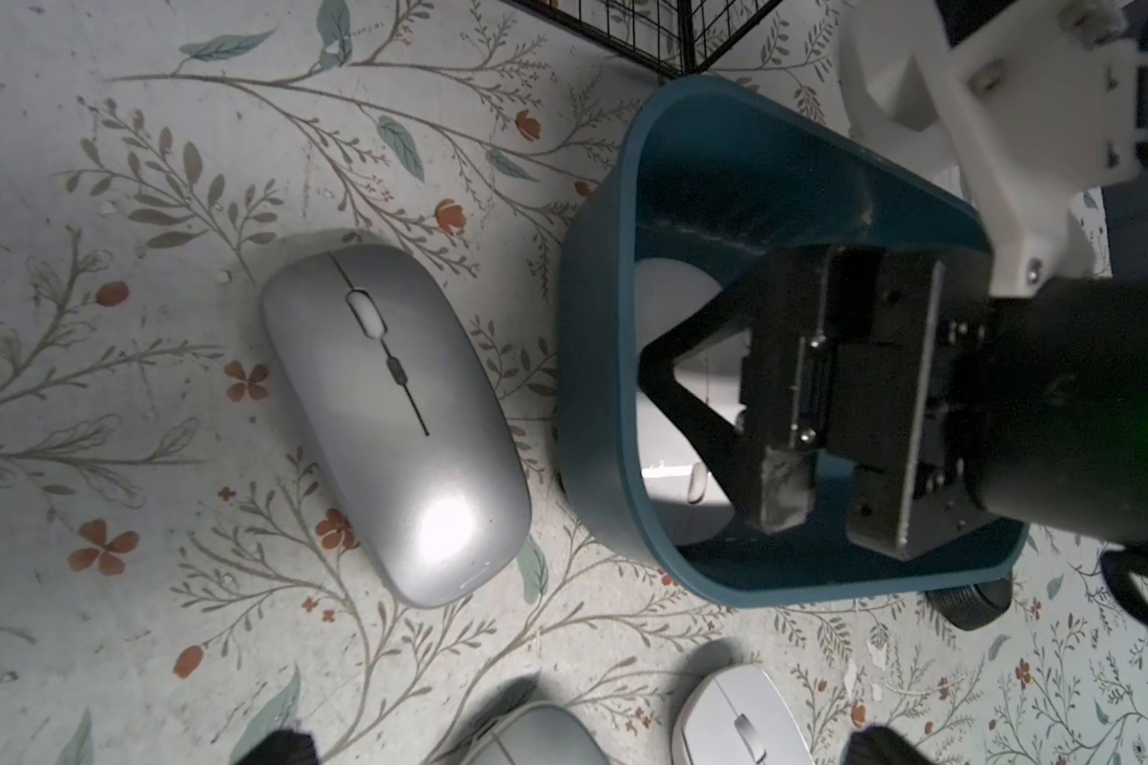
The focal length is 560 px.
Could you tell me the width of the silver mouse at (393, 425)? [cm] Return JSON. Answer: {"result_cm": 5.6}
